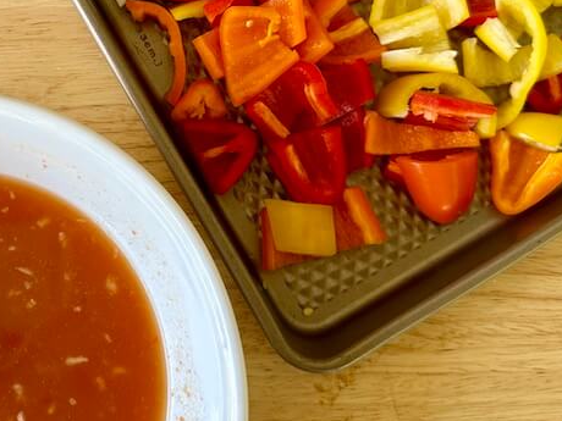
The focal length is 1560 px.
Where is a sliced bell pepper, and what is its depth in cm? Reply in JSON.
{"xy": [411, 137], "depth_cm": 73.2}
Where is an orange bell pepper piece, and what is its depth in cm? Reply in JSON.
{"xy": [171, 40], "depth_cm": 73.4}
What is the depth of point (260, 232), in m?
0.719
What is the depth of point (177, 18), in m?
0.737
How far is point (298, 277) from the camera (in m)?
0.722
